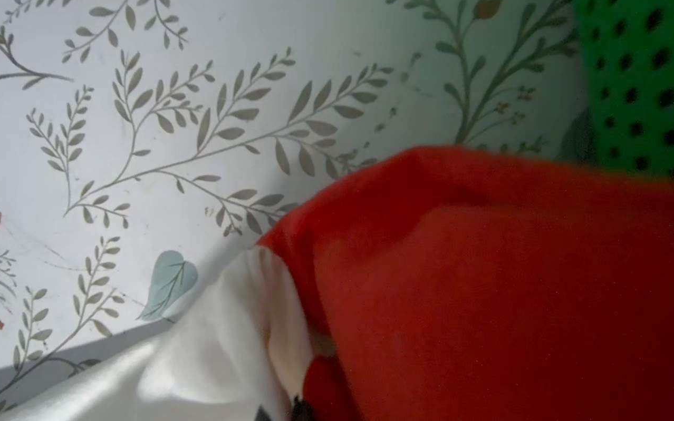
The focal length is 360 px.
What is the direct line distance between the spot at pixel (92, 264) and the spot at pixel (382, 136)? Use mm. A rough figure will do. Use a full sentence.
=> The segment joining the spot at pixel (92, 264) and the spot at pixel (382, 136) has a length of 127 millimetres.
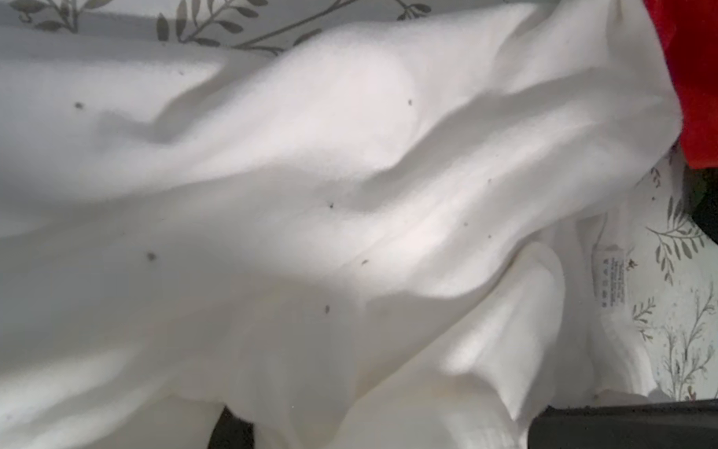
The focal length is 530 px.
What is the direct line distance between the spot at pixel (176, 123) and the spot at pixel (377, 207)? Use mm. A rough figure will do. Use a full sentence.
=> The segment joining the spot at pixel (176, 123) and the spot at pixel (377, 207) has a length of 66 millimetres.
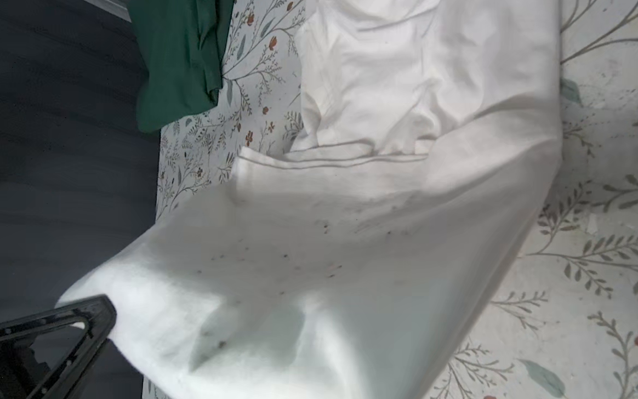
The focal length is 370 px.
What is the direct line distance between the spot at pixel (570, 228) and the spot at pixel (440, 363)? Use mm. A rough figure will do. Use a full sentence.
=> The segment joining the spot at pixel (570, 228) and the spot at pixel (440, 363) has a length of 141 millimetres.
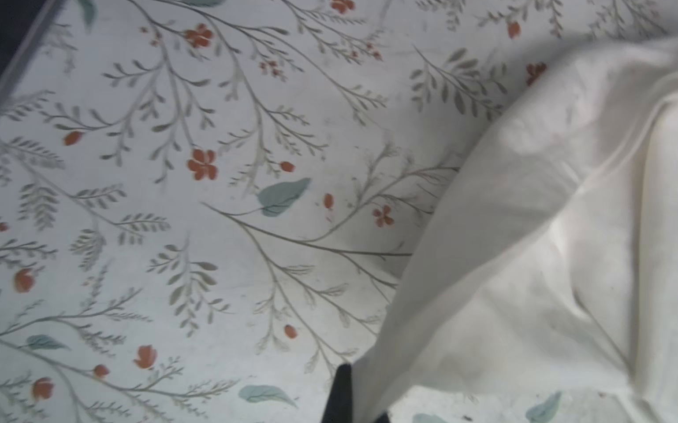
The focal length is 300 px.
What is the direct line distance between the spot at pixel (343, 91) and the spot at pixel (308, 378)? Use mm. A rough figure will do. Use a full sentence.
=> The segment joining the spot at pixel (343, 91) and the spot at pixel (308, 378) has a length of 156 millimetres.
